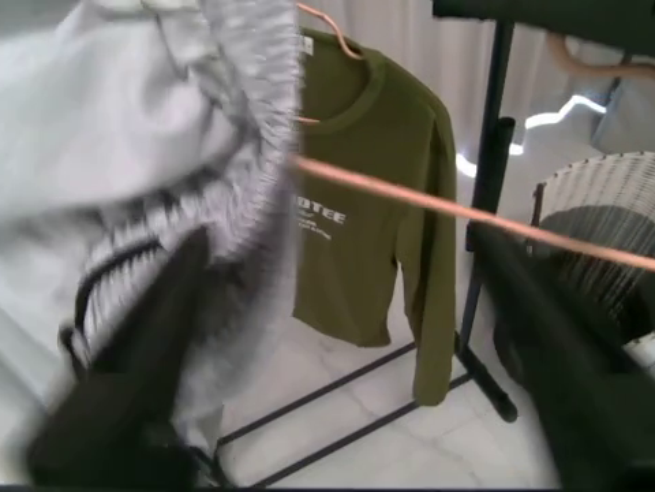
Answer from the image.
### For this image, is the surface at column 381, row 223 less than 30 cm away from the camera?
No.

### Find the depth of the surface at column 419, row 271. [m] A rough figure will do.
0.54

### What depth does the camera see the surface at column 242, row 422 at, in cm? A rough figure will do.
119

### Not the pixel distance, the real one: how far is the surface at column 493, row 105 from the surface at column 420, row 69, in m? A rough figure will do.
0.78

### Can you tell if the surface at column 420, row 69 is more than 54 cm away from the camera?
Yes.

